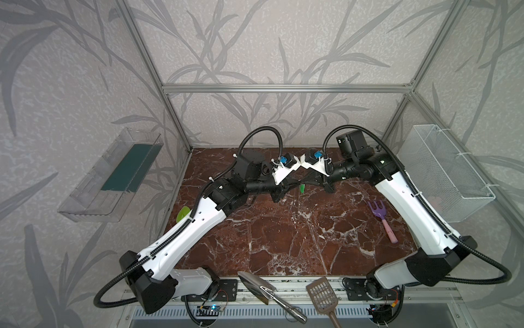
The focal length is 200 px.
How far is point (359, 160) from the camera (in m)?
0.521
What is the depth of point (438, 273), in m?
0.408
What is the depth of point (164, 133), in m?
1.030
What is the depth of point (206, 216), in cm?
44.7
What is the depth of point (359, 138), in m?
0.527
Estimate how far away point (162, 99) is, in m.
0.980
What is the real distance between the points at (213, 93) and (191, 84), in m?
0.102
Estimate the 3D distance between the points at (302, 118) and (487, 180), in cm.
77.9
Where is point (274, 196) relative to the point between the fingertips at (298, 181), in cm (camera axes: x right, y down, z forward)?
-7.8, 3.6, -6.0
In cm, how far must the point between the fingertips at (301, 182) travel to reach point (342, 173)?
14.2
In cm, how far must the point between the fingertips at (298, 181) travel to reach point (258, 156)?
19.4
